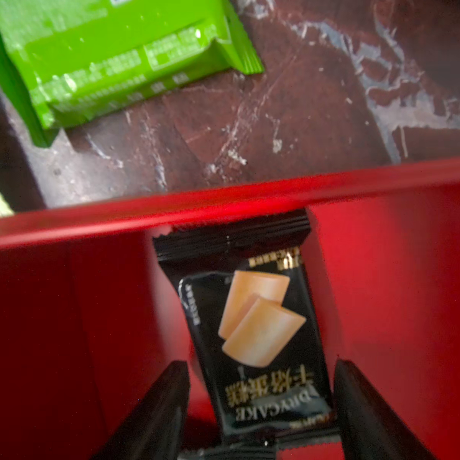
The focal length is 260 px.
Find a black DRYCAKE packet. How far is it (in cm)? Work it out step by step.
Position in the image: (234, 269)
Edges: (192, 339), (316, 319)
Span in the image = √((316 - 192)² + (339 - 319)²) = 126 px
Physical span ≈ 4.3 cm
Depth = focal length · physical span / span in the image = 260 · 4.3 / 126 = 8.9 cm
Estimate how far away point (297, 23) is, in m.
0.091
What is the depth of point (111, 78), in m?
0.077
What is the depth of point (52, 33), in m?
0.074
